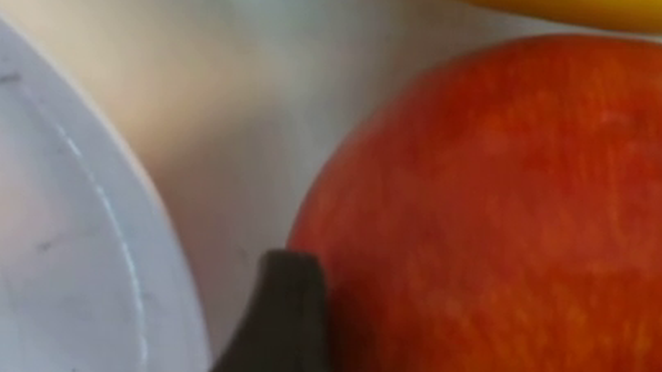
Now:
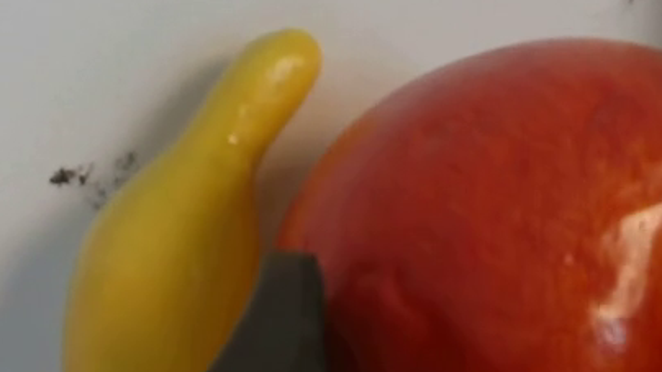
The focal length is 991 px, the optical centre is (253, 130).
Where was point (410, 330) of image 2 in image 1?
moved
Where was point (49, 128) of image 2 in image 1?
out of view
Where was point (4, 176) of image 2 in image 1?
out of view
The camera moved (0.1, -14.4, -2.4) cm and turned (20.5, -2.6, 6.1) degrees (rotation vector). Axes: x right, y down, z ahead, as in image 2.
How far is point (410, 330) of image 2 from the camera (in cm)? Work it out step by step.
Same point in image 1: it moved, so can't triangulate
Depth ≈ 9.4 cm
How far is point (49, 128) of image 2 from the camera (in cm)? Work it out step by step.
Same point in image 1: out of view, so can't triangulate
Depth ≈ 18.4 cm
